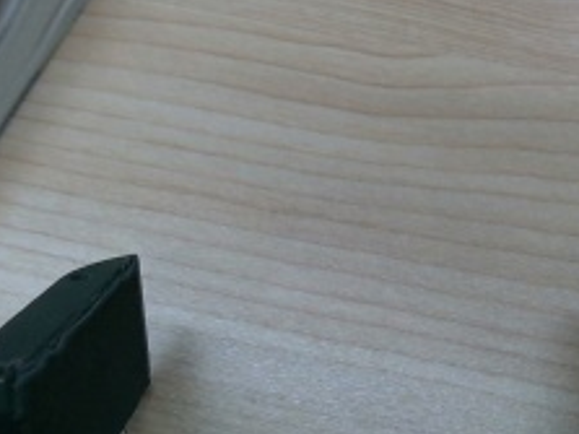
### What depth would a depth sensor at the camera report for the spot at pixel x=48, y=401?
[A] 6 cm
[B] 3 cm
[A] 6 cm

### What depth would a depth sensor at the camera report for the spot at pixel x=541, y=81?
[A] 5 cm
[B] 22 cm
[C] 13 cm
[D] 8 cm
[C] 13 cm

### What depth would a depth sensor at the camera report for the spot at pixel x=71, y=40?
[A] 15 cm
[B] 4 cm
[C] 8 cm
[A] 15 cm

